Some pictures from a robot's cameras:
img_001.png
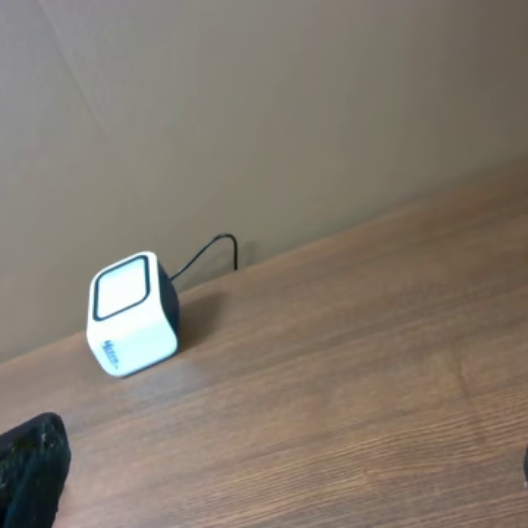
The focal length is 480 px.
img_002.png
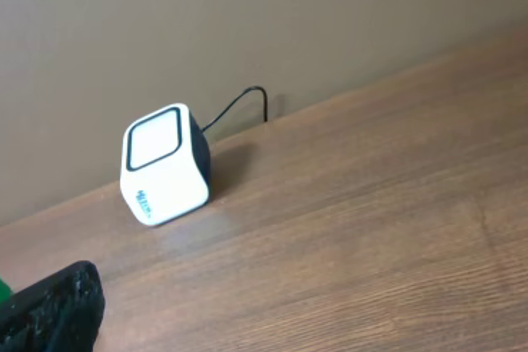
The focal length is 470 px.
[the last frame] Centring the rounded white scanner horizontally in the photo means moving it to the right.
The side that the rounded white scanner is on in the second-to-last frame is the left.
